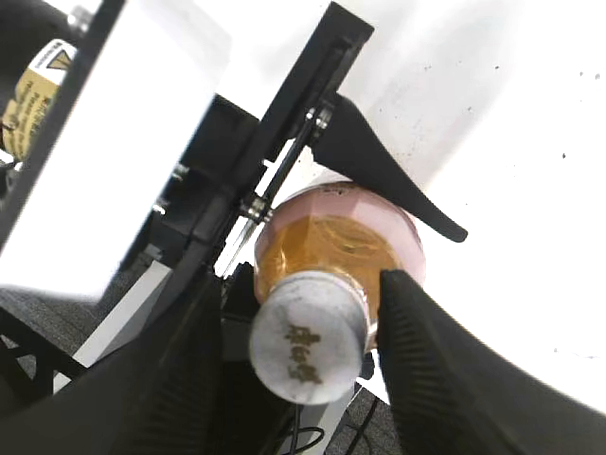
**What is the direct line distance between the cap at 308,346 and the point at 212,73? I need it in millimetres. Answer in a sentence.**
The distance separating the cap at 308,346 and the point at 212,73 is roughly 69 millimetres.

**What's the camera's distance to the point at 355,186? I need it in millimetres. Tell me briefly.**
The point at 355,186 sits 175 millimetres from the camera.

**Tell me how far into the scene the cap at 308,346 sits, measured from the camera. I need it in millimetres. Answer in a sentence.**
From the viewpoint of this photo, the cap at 308,346 is 117 millimetres away.

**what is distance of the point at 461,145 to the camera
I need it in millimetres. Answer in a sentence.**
In this image, the depth of the point at 461,145 is roughly 308 millimetres.

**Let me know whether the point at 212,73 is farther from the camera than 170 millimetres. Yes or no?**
no

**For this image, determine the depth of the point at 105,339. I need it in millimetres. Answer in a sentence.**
In camera coordinates, the point at 105,339 has a depth of 627 millimetres.

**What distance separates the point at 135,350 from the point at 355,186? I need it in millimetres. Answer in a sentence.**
The distance separating the point at 135,350 and the point at 355,186 is roughly 110 millimetres.

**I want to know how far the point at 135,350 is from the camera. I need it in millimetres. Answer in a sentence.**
The distance between the camera and the point at 135,350 comes out to 83 millimetres.

